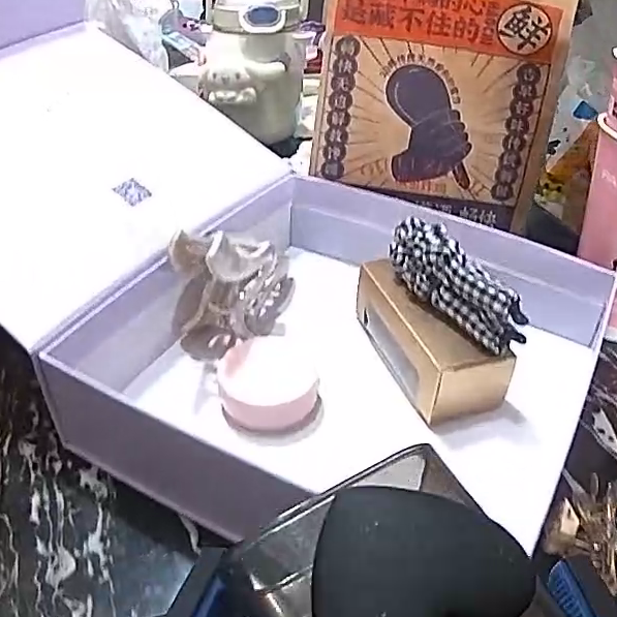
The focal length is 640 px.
**Question:** What's the grasp width for the pink round compact (m)? Roughly is fine. Answer in JSON.
**Answer:** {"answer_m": 0.05}

**Question:** Report the depth value at the pink round compact. Give it in m. Roughly is fine. Answer in JSON.
**Answer:** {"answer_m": 0.30}

**Question:** How far from the camera would you say the lilac box at (32, 153) is (m)? Roughly is fine. Answer in JSON.
**Answer:** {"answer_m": 0.30}

**Question:** Need the farther of the black heart-shaped sponge at (405, 567) and the cream kettle at (256, 50) from the camera. Answer in JSON.
**Answer:** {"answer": "cream kettle"}

